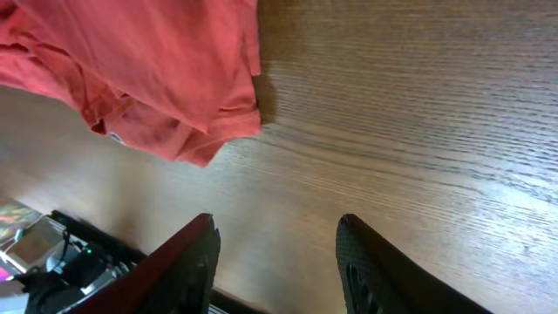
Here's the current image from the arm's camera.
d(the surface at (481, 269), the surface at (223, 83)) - 214 mm
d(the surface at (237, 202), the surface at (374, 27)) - 205 mm
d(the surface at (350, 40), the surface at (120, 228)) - 516 mm
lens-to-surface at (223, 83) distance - 173 mm
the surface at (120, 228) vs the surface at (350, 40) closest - The surface at (350, 40)
